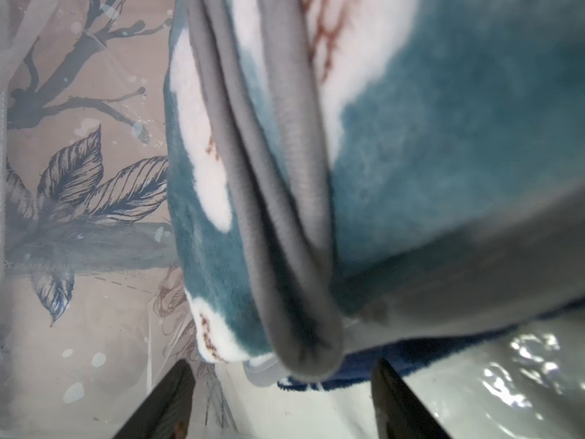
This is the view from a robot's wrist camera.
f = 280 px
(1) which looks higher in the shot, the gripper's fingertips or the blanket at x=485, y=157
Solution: the blanket at x=485, y=157
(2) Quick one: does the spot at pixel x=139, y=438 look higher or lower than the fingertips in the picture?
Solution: lower
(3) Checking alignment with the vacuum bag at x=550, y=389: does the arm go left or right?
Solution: right
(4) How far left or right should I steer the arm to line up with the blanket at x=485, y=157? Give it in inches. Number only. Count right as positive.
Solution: 1.2
